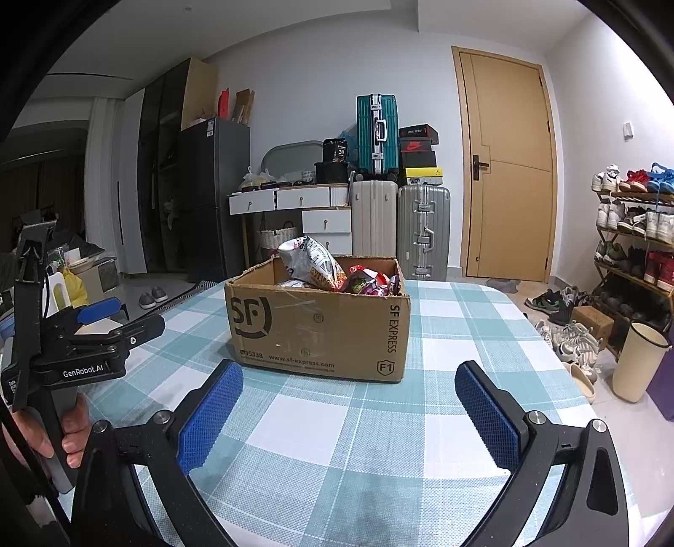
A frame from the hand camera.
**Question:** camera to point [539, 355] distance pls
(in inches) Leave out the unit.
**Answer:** 11.5

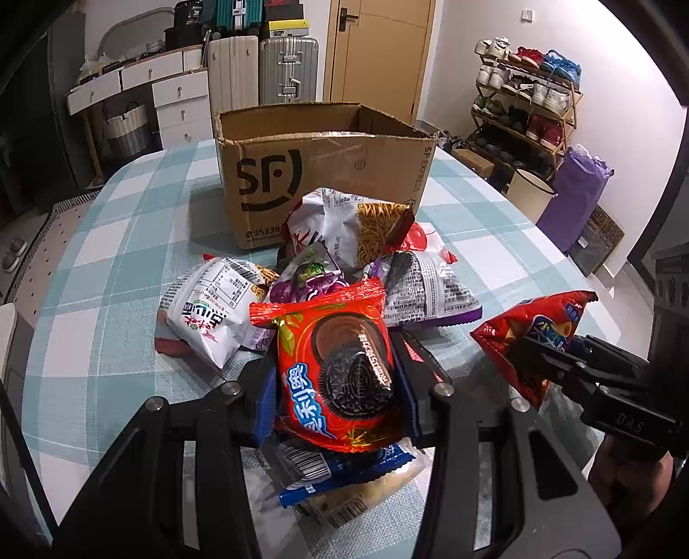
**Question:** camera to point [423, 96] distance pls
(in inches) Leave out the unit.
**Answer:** 89.5

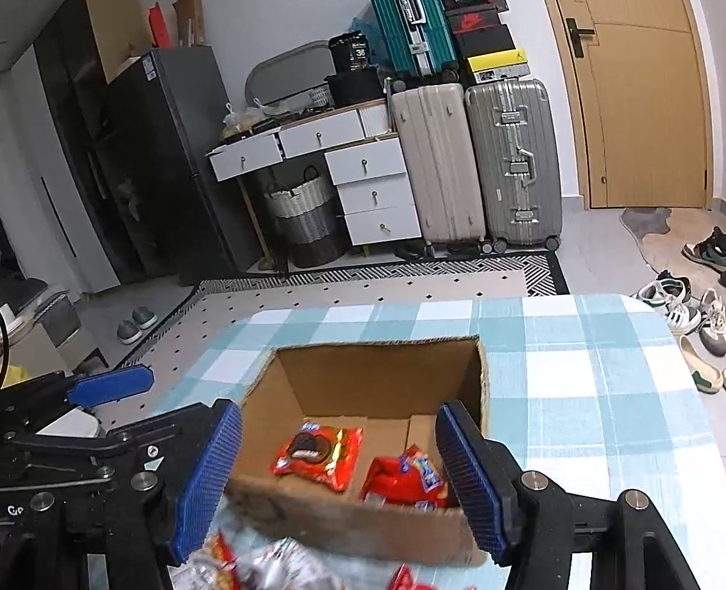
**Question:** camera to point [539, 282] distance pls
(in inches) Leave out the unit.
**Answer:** 54.6

